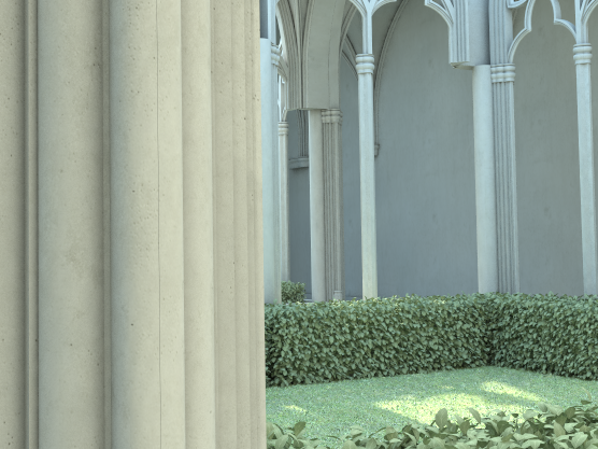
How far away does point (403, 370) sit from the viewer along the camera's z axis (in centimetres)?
1115

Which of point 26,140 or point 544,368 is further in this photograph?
point 544,368

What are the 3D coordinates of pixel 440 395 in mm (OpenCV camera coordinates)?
(1416, 1710, 9639)

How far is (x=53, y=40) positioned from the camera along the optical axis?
165cm

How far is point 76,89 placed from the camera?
5.40ft

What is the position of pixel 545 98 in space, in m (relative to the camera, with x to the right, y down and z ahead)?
(4.76, -2.43, 18.36)

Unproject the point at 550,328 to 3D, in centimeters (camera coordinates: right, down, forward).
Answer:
(294, 122, 1124)

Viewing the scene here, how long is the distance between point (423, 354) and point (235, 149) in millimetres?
9666

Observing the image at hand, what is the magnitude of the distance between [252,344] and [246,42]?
24.9 inches

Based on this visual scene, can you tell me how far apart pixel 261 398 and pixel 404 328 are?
9507mm

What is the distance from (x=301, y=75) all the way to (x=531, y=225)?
5.50 m

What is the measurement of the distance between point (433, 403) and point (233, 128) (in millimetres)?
7425

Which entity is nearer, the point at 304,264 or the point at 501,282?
the point at 501,282

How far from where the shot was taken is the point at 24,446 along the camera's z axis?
1.68 metres

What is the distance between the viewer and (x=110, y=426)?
1649 millimetres

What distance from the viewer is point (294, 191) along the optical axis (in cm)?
2704

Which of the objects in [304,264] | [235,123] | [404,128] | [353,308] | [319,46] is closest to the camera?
[235,123]

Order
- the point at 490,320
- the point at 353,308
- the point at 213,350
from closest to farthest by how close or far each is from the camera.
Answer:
1. the point at 213,350
2. the point at 353,308
3. the point at 490,320

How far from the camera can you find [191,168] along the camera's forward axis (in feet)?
5.72

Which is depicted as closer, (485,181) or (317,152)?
(485,181)

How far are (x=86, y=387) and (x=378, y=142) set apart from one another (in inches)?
864

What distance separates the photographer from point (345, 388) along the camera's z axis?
1023cm

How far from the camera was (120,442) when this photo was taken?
1609 millimetres
